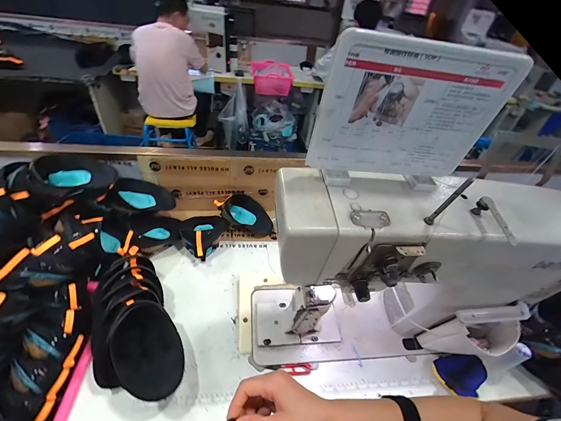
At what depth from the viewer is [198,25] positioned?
1.922 metres

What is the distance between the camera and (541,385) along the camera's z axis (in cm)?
64.4

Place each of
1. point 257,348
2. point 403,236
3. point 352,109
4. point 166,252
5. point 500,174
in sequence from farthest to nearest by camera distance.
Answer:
point 500,174, point 166,252, point 257,348, point 403,236, point 352,109

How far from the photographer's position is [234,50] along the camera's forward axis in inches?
89.84

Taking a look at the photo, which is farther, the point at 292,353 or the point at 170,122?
the point at 170,122

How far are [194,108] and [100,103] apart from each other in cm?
81.6

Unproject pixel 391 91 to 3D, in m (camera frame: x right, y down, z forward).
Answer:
(0.119, -0.128, 0.290)

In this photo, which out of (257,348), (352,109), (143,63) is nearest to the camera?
(352,109)

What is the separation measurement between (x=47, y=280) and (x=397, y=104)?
0.704m

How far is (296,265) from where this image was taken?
0.372 metres

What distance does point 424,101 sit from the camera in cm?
29.9

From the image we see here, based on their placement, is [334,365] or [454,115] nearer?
[454,115]

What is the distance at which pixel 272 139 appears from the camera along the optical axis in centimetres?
242.6

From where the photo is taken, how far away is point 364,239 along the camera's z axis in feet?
1.085

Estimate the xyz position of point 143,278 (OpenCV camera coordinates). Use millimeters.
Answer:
(-316, 156, 618)

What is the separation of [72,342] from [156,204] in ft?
1.383

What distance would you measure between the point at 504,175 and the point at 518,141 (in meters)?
0.900

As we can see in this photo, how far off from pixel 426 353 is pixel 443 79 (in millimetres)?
642

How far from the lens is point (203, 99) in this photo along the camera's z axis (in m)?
2.374

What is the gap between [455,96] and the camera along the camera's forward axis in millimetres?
297

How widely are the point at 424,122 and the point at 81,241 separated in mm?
747

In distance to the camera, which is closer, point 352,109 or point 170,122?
point 352,109

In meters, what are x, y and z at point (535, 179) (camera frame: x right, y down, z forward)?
(1.196, -0.144, 1.262)
